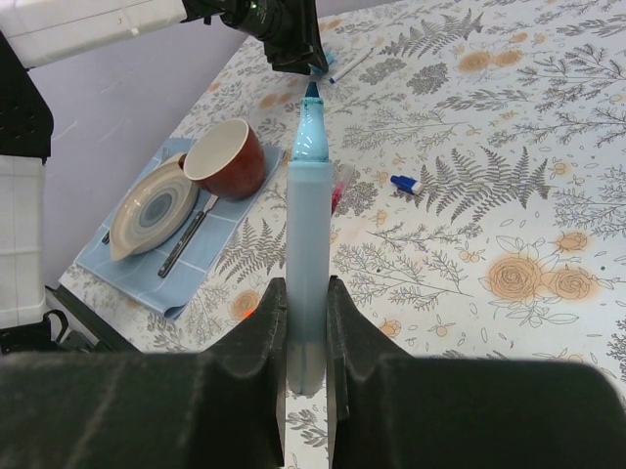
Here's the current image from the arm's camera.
Prompt: Depth-wise, which is further back, the spot at (184, 180) or the spot at (175, 279)?
Response: the spot at (184, 180)

Prompt: Depth-wise, which is further back, the spot at (267, 306) or the spot at (4, 96)?
Response: the spot at (4, 96)

Prompt: Depth-wise, which is further back, the spot at (107, 32) or the spot at (335, 286)?
Response: the spot at (107, 32)

Prompt: what is distance between the spot at (267, 306) and the spot at (571, 187)
(in cm)
Response: 34.8 centimetres

Prompt: How far off is the spot at (571, 187) from whoever took this picture in cm?
Response: 34.6 centimetres

Prompt: Straight-line distance, the spot at (107, 32) to the spot at (4, 96) in cm?
Response: 11.9 centimetres

Prompt: What's the distance between the spot at (184, 180) and the spot at (175, 279) in cm?
Response: 19.9 centimetres

